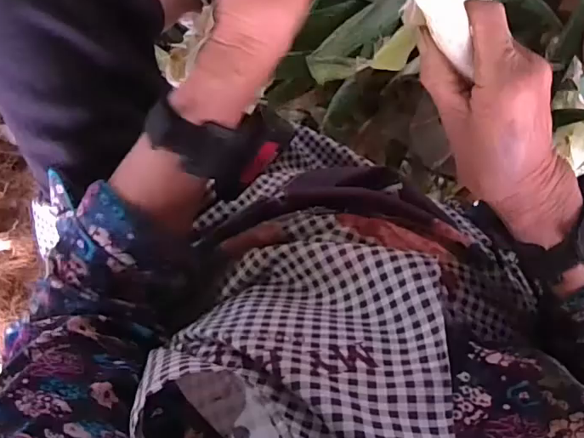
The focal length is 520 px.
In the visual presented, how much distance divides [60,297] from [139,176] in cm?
9.9

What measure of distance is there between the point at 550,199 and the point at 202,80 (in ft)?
0.73

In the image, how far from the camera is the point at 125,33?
1.366 ft

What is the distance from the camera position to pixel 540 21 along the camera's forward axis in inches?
24.24

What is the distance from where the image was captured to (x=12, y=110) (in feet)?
1.24

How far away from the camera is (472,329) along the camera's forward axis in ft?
1.09

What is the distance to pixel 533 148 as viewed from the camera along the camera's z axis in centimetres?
27.9

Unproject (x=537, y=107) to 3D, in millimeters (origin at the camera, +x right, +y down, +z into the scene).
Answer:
(137, -57, 263)

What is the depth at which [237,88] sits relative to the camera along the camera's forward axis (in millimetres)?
300

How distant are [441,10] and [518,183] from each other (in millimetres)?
112

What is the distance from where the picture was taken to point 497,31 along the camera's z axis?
25.0cm

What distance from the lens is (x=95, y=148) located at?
0.39 meters

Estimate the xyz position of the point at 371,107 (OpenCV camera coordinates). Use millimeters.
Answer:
(91, -128, 586)

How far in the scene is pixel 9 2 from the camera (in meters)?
0.35

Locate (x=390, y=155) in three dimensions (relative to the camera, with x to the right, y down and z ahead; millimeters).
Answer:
(116, -74, 603)
